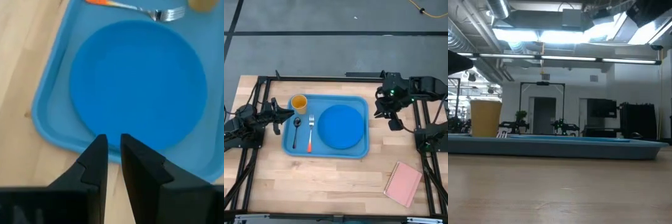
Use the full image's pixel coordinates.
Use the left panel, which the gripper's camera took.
The remaining forward travel before the fingers are even with the plate at (139, 86) is 278 millimeters.
Horizontally, the plate at (139, 86) is offset from the gripper to the right.
